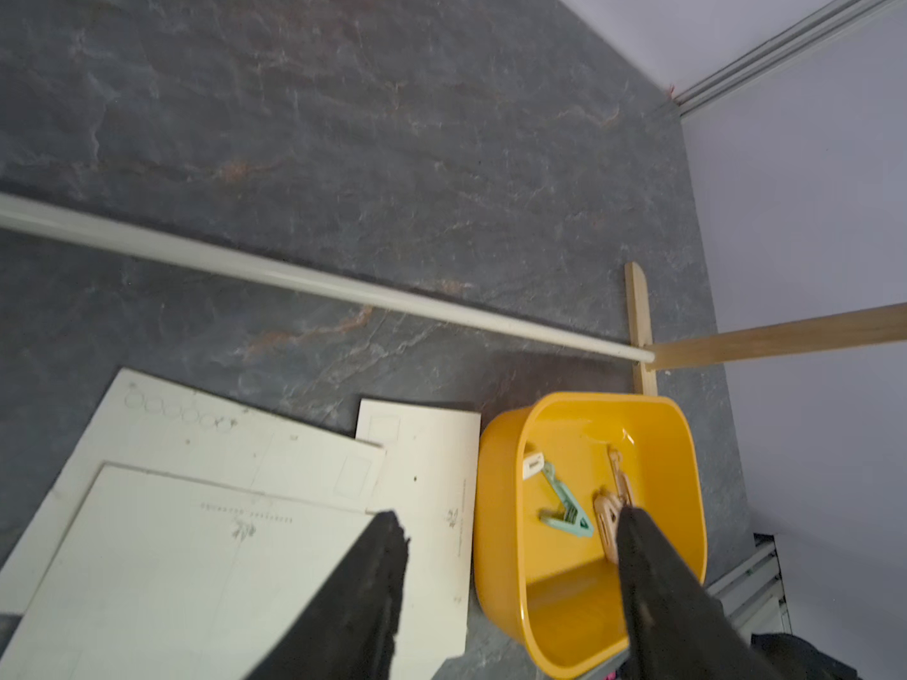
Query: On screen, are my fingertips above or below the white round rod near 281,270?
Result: The fingertips appear below the white round rod near 281,270 in the camera image.
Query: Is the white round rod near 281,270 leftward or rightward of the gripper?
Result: I'm going with left.
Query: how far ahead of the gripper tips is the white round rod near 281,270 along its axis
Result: Looks like 16.4 centimetres.
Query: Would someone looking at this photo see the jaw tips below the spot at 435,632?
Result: No.
